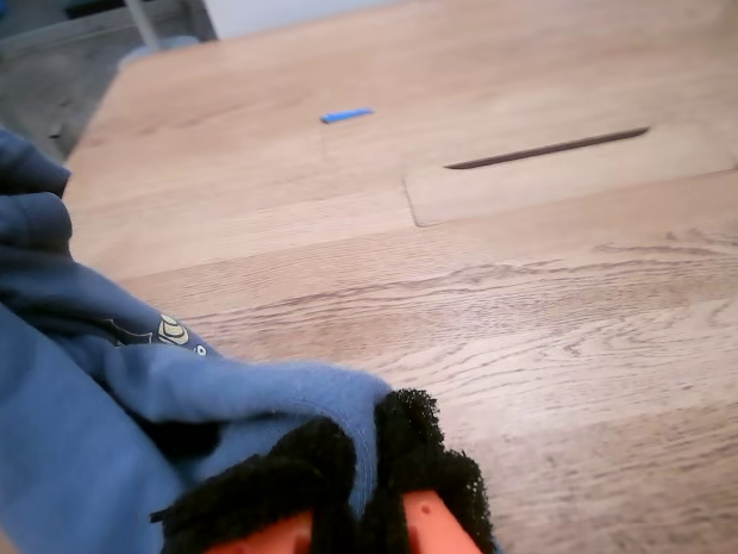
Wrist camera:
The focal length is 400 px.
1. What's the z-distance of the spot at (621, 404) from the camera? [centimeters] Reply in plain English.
The distance from the camera to the spot at (621, 404) is 28.0cm.
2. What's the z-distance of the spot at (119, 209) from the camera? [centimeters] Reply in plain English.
The distance from the camera to the spot at (119, 209) is 48.3cm.
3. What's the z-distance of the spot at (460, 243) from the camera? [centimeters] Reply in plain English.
The distance from the camera to the spot at (460, 243) is 37.9cm.
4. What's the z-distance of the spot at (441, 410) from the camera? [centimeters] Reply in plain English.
The distance from the camera to the spot at (441, 410) is 28.7cm.
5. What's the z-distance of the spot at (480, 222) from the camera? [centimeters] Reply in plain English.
The distance from the camera to the spot at (480, 222) is 39.2cm.
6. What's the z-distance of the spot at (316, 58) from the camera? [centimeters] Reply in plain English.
The distance from the camera to the spot at (316, 58) is 63.9cm.
